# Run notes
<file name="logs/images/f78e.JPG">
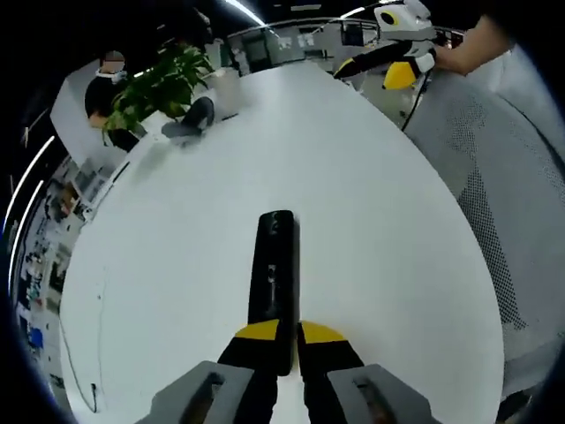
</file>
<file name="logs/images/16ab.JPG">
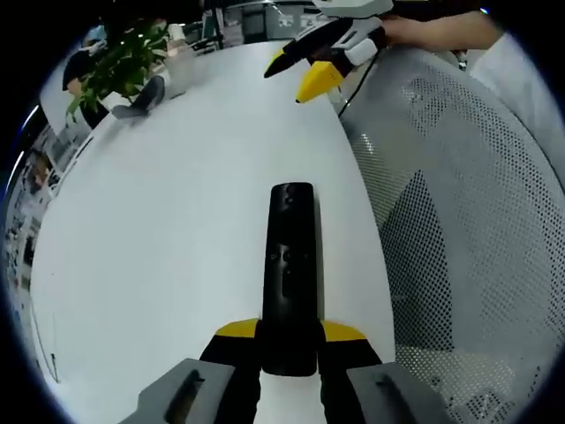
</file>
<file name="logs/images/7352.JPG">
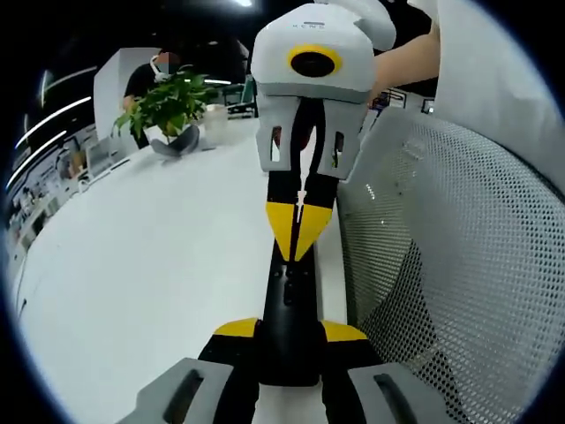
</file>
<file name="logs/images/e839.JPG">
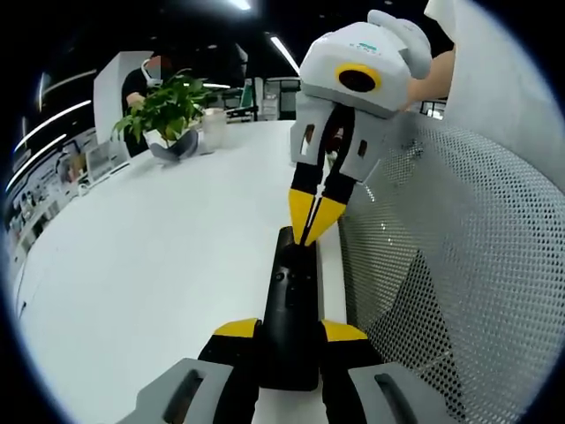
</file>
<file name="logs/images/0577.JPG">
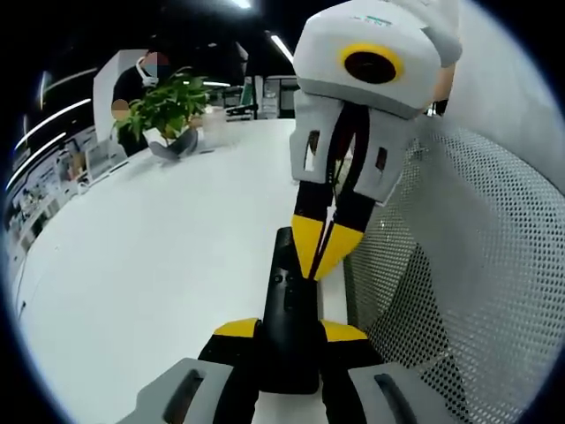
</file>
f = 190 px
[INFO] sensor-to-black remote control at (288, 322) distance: 0.101 m
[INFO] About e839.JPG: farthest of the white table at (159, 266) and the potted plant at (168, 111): The potted plant
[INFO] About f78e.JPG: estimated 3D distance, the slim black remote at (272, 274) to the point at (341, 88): 0.571 m
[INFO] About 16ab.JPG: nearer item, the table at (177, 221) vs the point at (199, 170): The table at (177, 221)
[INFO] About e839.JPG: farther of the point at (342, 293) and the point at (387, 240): The point at (387, 240)
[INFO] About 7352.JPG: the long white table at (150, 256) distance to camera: 0.171 m
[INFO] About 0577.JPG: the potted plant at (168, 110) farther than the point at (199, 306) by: 0.275 m
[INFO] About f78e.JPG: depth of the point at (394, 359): 0.106 m
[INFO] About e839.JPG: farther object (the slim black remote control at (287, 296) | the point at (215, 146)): The point at (215, 146)
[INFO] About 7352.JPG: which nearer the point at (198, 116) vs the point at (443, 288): The point at (443, 288)
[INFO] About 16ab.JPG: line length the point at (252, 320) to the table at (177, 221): 0.130 m
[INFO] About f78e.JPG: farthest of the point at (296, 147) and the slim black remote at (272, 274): The point at (296, 147)
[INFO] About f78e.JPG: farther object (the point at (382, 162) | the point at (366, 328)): The point at (382, 162)
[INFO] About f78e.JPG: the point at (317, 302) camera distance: 0.149 m
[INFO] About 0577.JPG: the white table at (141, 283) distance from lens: 0.143 m
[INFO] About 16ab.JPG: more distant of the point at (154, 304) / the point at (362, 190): The point at (362, 190)
